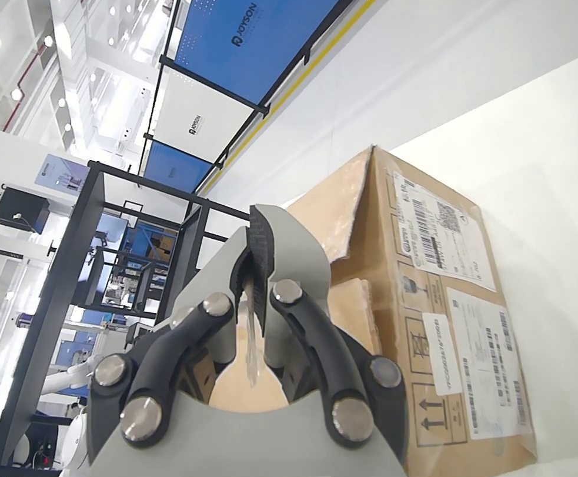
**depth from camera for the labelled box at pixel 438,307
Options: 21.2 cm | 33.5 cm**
21.2 cm

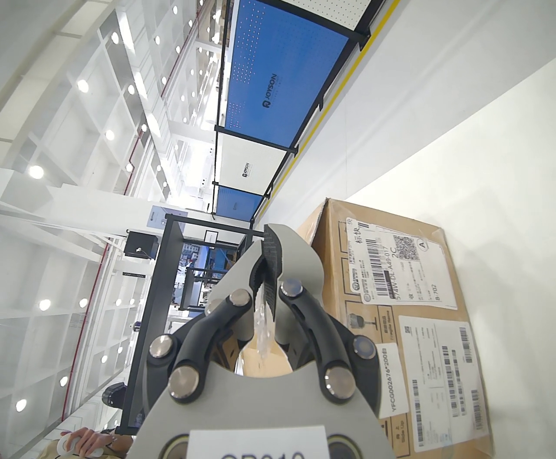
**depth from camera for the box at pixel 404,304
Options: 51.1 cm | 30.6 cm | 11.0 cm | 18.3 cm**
18.3 cm

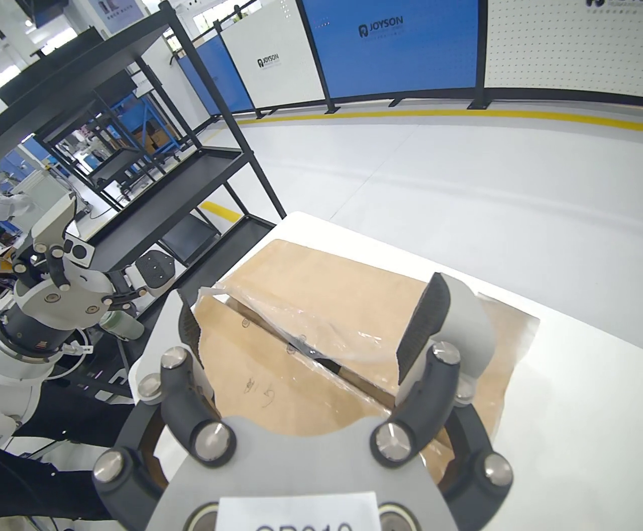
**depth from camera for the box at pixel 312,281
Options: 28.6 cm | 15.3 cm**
28.6 cm

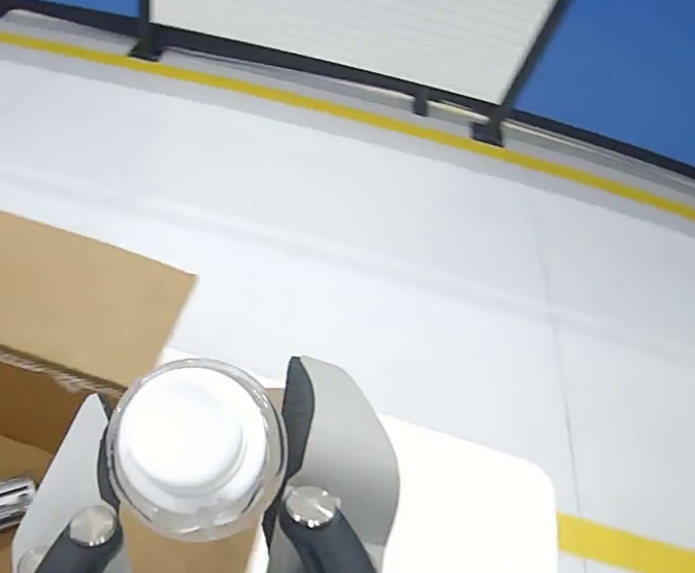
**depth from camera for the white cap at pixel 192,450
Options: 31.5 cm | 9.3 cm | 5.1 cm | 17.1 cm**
9.3 cm

